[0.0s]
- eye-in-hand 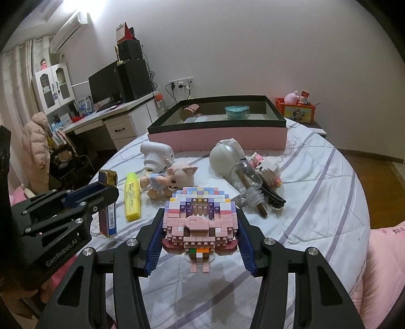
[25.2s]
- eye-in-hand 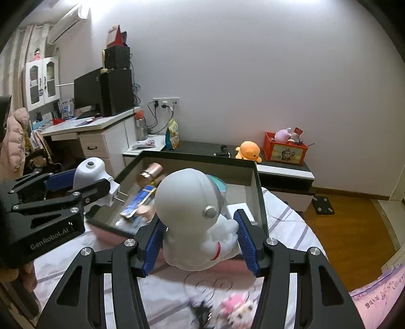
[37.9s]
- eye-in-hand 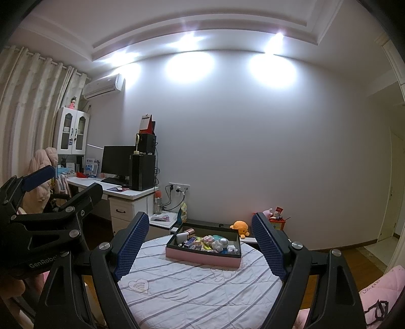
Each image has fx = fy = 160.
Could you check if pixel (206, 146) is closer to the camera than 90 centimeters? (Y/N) N
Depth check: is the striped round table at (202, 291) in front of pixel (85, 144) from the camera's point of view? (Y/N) Y
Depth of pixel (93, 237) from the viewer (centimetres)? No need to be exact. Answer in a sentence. Seen from the camera, pixel (93, 237) lies at a depth of 160 centimeters.
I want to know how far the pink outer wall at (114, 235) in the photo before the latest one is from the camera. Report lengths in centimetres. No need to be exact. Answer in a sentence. In camera coordinates, the pink outer wall at (114, 235) in the photo before the latest one has a depth of 19 centimeters.
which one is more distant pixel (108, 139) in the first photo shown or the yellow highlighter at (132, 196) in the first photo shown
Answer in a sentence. Comparing how far pixel (108, 139) in the first photo shown and the yellow highlighter at (132, 196) in the first photo shown are from the camera, the farther is pixel (108, 139) in the first photo shown.
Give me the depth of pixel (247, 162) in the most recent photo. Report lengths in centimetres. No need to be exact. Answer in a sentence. Seen from the camera, pixel (247, 162) in the most recent photo lies at a depth of 160 centimeters.
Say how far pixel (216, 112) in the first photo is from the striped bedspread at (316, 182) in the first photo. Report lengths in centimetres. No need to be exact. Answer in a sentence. In the real scene, pixel (216, 112) in the first photo and the striped bedspread at (316, 182) in the first photo are separated by 37 centimeters, point to point.
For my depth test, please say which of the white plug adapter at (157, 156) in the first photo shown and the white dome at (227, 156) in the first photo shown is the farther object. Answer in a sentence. Between the white plug adapter at (157, 156) in the first photo shown and the white dome at (227, 156) in the first photo shown, the more distant from the lens is the white plug adapter.
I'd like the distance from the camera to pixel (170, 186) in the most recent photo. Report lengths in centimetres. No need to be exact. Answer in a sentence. From where the picture was taken, pixel (170, 186) in the most recent photo is about 176 centimeters away.
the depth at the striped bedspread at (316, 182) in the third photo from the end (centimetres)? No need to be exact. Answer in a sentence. Looking through the camera, the striped bedspread at (316, 182) in the third photo from the end is about 19 centimeters away.
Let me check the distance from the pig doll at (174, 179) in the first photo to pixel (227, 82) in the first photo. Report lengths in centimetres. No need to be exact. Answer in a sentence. The direct distance between the pig doll at (174, 179) in the first photo and pixel (227, 82) in the first photo works out to 131 centimeters.
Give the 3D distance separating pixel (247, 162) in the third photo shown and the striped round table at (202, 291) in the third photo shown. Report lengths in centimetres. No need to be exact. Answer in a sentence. From pixel (247, 162) in the third photo shown to the striped round table at (202, 291) in the third photo shown it is 141 centimeters.
